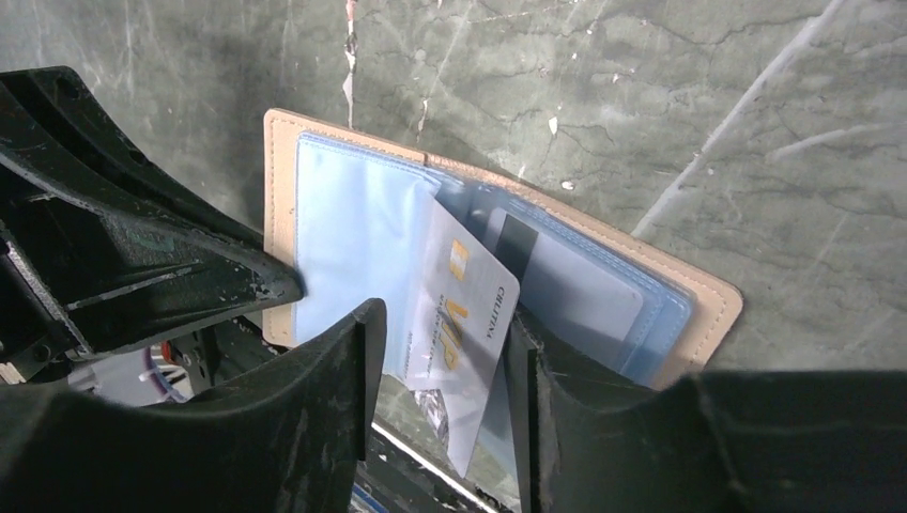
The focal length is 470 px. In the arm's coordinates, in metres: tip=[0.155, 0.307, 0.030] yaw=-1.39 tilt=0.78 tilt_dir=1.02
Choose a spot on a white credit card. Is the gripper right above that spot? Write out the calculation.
White credit card: pixel (467, 289)
Where the gripper would land: (451, 307)
Error right in the picture ≈ 0.008 m
Error up in the picture ≈ 0.010 m
Picture right, in the arm's axes = (cos(yaw), sin(yaw)) = (cos(-1.39), sin(-1.39)) = (0.180, -0.984)
Picture up, in the arm's axes = (-sin(yaw), cos(yaw)) = (0.984, 0.180)
Move = error right × picture right + error up × picture up = 0.008 × (0.180, -0.984) + 0.010 × (0.984, 0.180) = (0.011, -0.006) m
Goal = tip + move = (0.155, 0.307) + (0.011, -0.006) = (0.166, 0.301) m
Distance to move = √(0.011² + (-0.006)²) = 0.013 m
Lined up (within 0.02 m)? 0.013 < 0.02, so yes
